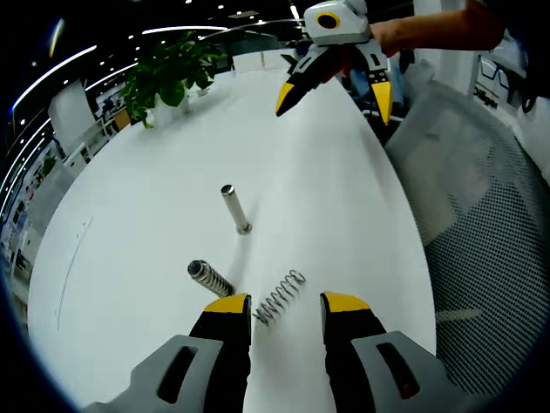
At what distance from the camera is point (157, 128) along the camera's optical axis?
0.507 meters

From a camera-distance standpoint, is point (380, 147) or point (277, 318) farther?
point (380, 147)

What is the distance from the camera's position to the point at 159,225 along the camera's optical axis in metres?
0.214

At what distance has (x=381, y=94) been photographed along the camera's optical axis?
0.439 ft

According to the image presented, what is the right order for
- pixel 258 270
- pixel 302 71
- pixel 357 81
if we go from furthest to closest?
pixel 357 81, pixel 302 71, pixel 258 270

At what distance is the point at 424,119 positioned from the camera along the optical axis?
185mm

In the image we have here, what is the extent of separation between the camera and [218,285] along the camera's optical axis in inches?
5.05

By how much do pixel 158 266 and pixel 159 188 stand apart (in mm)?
148

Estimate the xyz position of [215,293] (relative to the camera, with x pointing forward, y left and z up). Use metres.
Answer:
(0.135, 0.050, -0.071)

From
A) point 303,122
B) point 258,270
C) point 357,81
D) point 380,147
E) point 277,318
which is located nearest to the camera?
point 277,318

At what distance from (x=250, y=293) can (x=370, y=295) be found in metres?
0.105

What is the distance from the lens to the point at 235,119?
404 mm

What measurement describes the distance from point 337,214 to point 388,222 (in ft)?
0.196

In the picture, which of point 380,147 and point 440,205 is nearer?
point 440,205

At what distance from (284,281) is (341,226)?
0.269 feet

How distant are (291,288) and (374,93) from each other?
8.00 inches

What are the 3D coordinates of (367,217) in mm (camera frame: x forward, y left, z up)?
(184, -101, -12)

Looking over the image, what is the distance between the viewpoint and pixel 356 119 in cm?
34.9

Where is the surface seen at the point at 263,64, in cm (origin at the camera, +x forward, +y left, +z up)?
(107.6, 9.7, 106.5)

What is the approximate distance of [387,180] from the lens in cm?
21.7

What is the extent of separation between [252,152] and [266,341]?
0.867 ft

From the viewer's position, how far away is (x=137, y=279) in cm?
16.3

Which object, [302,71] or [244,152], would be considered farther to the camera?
[244,152]
